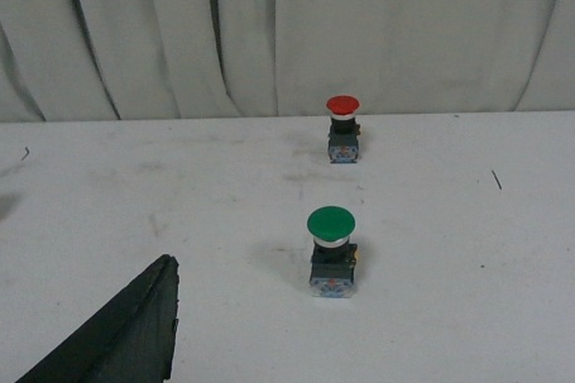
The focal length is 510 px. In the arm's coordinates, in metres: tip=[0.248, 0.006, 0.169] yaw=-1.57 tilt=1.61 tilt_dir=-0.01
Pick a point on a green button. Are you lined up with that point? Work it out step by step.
Green button: at (332, 244)
Spot straight below the gripper: below the picture
Gap right in the picture ≈ -0.005 m
Gap up in the picture ≈ 0.230 m
Picture right, in the arm's axes = (cos(yaw), sin(yaw)) = (cos(-1.57), sin(-1.57)) = (0.001, -1.000)
Picture up, in the arm's axes = (-sin(yaw), cos(yaw)) = (1.000, 0.001)
Move = gap right · picture right + gap up · picture up = -0.005 · (0.001, -1.000) + 0.230 · (1.000, 0.001) = (0.230, 0.005) m
New position = tip + move = (0.248, 0.006) + (0.230, 0.005) = (0.478, 0.011) m
Distance to move = √(0.230² + 0.005²) = 0.230 m
Lined up (within 0.02 m)? 0.230 ≥ 0.02, so no
